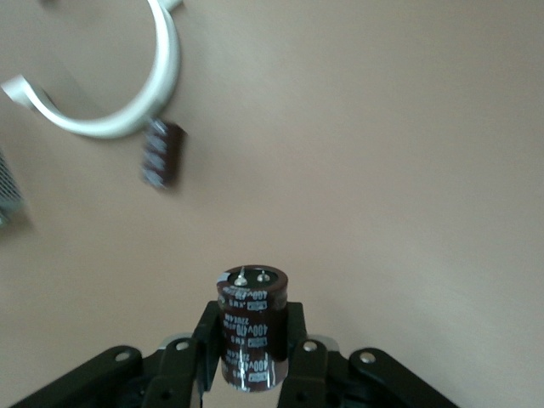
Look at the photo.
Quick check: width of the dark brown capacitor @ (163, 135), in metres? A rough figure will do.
0.03m
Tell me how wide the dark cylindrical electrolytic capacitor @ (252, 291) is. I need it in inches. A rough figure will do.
1in
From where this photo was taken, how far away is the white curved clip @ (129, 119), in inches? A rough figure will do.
13in
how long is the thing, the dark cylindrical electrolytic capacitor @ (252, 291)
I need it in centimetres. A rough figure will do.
5cm
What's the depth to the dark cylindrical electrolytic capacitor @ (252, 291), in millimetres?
127mm
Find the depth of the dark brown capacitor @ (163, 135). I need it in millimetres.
309mm
